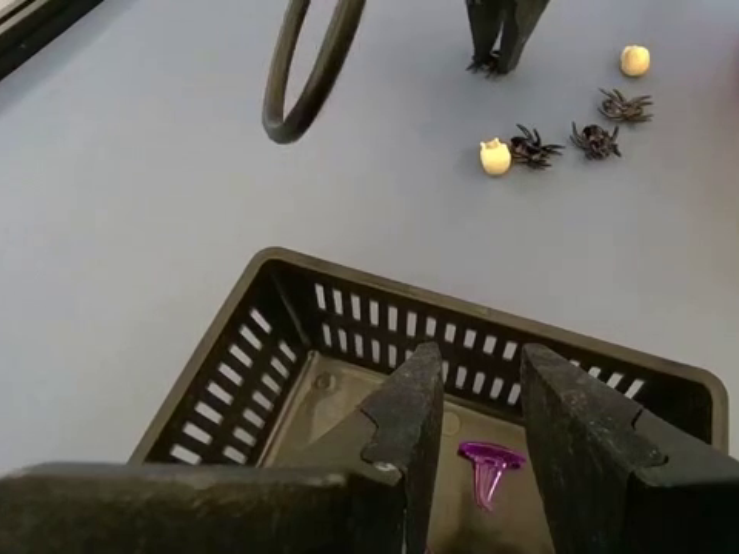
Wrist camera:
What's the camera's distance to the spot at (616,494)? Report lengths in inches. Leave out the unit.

2.3

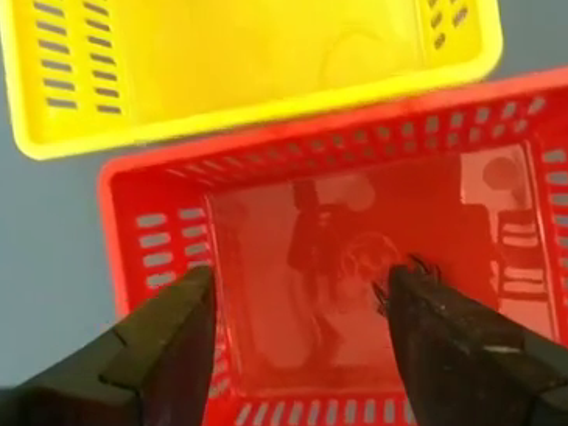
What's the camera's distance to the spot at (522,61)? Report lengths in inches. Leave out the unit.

7.2

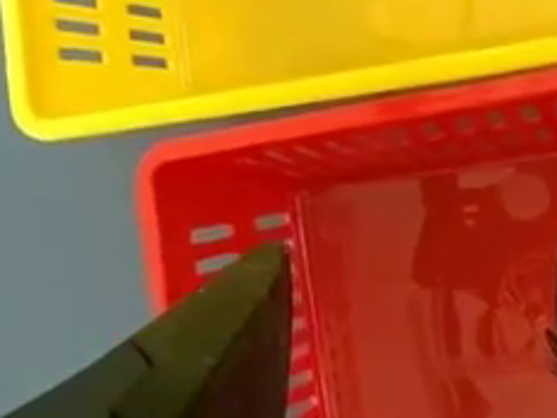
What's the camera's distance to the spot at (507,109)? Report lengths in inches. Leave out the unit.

5.9

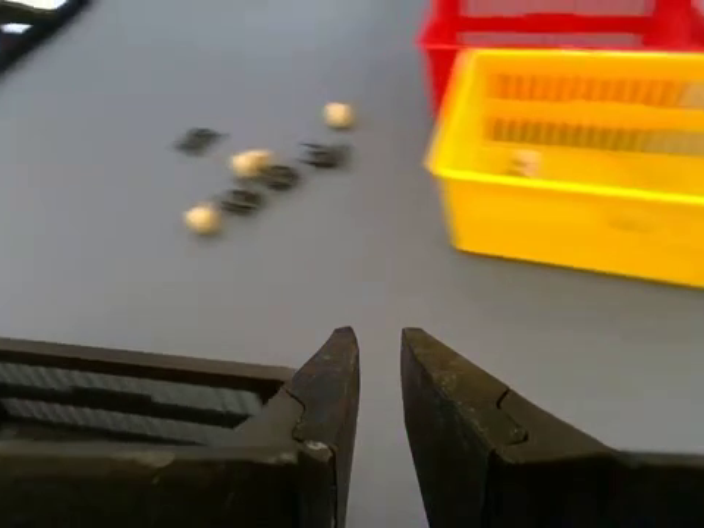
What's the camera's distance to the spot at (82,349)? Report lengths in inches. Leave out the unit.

6.1

